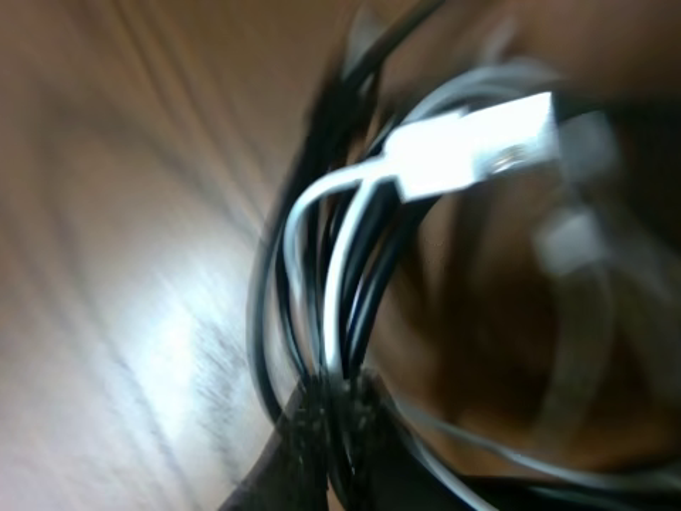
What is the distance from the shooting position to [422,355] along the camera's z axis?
155mm

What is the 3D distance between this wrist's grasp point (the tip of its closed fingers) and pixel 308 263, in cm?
6.2

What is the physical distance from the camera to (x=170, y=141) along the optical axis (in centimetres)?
16.0

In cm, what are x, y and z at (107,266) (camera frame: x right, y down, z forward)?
(-8.6, 0.4, 16.7)

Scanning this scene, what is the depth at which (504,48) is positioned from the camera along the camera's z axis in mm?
145

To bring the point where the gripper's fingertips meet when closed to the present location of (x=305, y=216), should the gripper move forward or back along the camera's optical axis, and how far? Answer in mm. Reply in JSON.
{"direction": "forward", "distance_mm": 54}

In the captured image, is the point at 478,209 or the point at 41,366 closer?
the point at 478,209

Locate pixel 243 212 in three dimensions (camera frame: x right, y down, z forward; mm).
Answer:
(-34, -15, 159)

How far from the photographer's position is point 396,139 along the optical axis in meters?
0.14

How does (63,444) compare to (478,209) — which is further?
(63,444)

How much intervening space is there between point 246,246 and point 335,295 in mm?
45

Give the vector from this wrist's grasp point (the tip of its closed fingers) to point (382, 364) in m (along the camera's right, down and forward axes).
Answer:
(0.017, 0.002, 0.062)

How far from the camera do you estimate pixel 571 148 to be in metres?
0.14

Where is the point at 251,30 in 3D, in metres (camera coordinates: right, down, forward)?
(-0.030, -0.076, 0.153)

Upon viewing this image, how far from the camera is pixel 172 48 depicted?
15.7 cm

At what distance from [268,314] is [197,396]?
42 mm

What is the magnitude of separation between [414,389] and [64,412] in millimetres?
134

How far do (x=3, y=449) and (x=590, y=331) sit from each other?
22.3cm

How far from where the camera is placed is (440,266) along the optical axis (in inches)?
5.96

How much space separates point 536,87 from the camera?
5.68 inches

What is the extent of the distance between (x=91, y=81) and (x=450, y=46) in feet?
0.41

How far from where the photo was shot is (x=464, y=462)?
156 mm

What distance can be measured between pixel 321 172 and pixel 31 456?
159 millimetres

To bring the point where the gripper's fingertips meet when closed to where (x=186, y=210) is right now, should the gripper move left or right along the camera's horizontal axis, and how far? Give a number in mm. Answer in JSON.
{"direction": "left", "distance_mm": 52}
